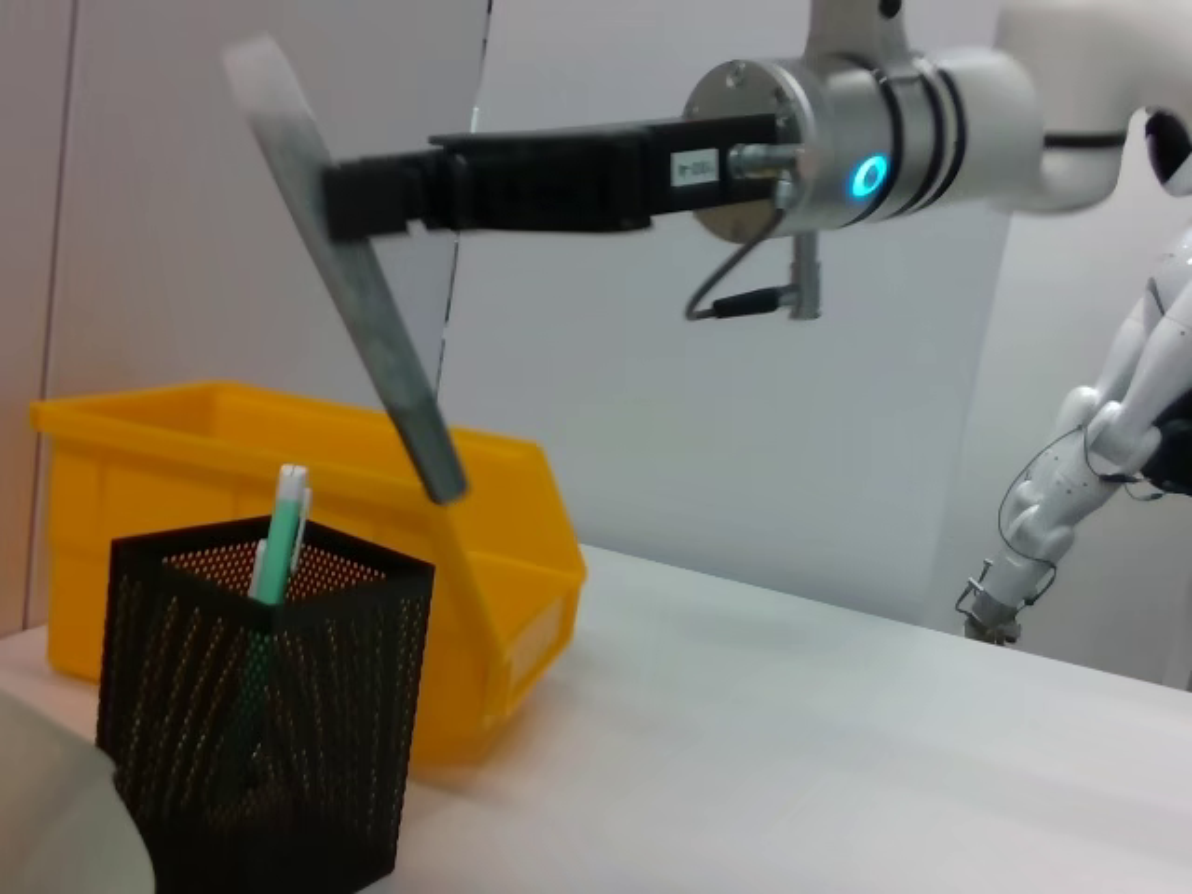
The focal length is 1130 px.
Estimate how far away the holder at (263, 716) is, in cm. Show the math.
Physical size: about 9.7 cm
Opposite edges: (98, 689), (414, 717)
Size in pixels = sqrt((414 - 98)^2 + (717 - 689)^2) = 317 px
Distance from the camera = focal length * physical size / size in pixels = 1130 * 9.7 / 317 = 34.6 cm
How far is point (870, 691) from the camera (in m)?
0.64
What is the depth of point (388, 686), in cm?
36.3
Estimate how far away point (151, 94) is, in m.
0.55
